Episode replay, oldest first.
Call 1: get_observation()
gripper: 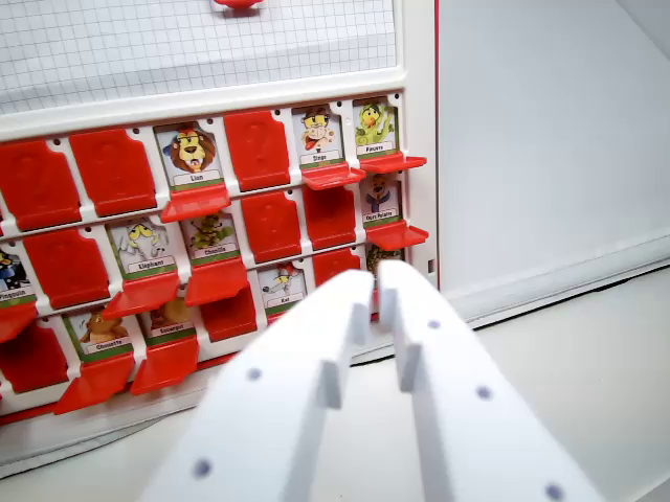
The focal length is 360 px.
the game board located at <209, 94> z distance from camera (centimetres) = 16.4
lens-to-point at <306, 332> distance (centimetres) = 7.5
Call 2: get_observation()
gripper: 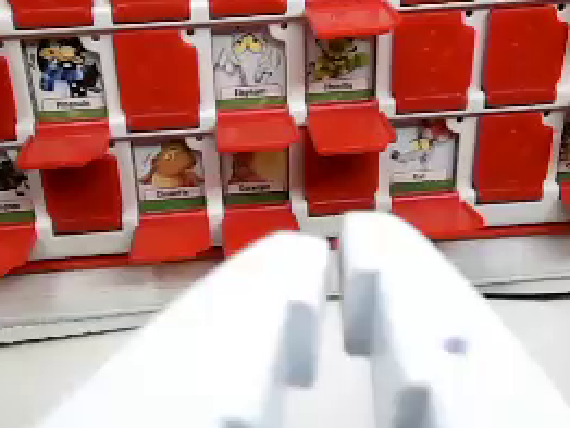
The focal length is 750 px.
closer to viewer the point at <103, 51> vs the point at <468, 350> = point at <468, 350>
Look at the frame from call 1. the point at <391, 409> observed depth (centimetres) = 22.3
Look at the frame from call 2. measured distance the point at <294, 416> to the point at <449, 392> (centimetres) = 24.0
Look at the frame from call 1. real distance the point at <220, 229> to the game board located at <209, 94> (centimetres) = 6.6
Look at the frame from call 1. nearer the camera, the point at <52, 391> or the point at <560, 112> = point at <52, 391>
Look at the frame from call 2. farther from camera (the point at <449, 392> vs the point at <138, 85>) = point at <138, 85>
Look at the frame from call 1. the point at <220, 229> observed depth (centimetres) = 19.1
